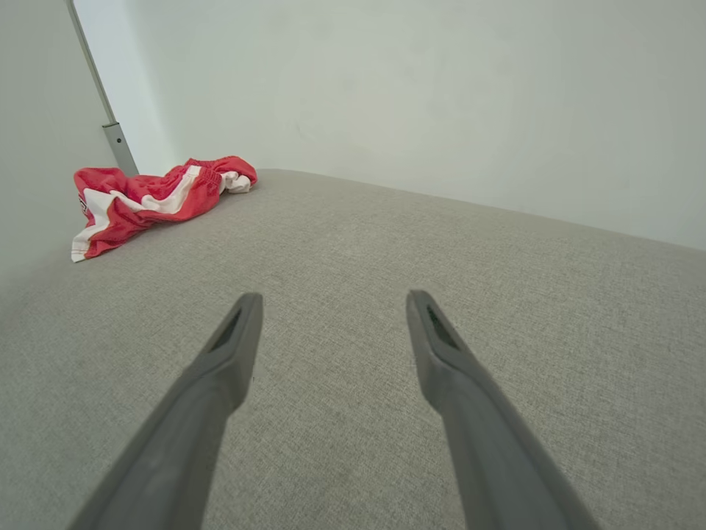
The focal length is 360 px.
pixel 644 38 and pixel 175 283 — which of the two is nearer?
pixel 175 283

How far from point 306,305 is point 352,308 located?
3.5cm

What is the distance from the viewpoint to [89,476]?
0.178m

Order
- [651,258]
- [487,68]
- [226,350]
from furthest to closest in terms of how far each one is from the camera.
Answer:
[487,68], [651,258], [226,350]

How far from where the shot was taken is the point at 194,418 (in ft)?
0.220

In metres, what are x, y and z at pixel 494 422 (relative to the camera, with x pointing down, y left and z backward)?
(0.030, -0.027, -0.066)

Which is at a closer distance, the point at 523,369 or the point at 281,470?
the point at 281,470

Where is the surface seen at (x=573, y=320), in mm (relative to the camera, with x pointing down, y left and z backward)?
(35, -141, -226)

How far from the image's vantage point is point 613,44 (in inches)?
16.76

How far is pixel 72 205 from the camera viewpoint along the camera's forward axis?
3.147 ft

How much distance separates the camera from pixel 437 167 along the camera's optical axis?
624mm

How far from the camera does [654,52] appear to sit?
0.407m

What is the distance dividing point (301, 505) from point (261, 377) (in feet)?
0.259

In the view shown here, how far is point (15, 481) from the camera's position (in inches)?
7.14

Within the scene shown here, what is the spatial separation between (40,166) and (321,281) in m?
1.012

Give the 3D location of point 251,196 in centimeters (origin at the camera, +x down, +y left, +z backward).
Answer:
(-9.0, 13.2, -47.3)

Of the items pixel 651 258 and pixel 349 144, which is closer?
pixel 651 258

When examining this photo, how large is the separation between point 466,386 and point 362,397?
12.8 centimetres

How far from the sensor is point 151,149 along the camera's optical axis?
1124mm

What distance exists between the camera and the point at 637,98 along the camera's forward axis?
0.432 m

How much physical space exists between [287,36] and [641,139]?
0.606 metres

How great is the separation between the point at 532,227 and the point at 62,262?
0.491 meters

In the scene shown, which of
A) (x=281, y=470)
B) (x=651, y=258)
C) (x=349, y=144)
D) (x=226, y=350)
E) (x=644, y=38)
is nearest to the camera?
(x=226, y=350)
